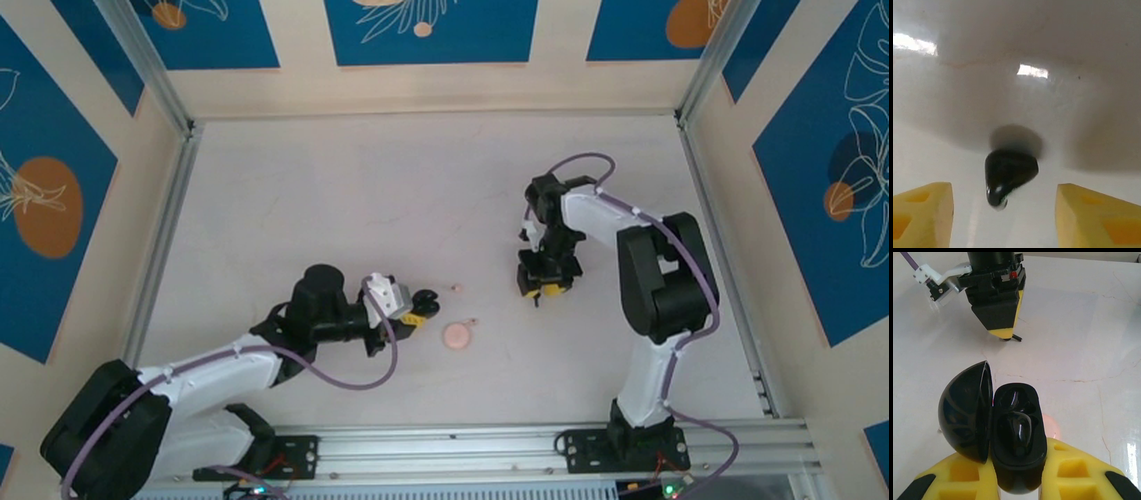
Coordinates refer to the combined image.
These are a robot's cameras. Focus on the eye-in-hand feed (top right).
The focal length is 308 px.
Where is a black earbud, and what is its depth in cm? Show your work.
Position in the image: (1009, 174)
Endpoints: (986, 191), (1024, 153)
Size in the image = √((1024 − 986)² + (191 − 153)²) = 54 px
Actual size ≈ 1.7 cm
Distance = focal length × actual size / size in the image = 308 × 1.7 / 54 = 9.7 cm
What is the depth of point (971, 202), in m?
0.121
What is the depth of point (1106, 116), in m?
0.085
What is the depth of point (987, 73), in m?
0.083
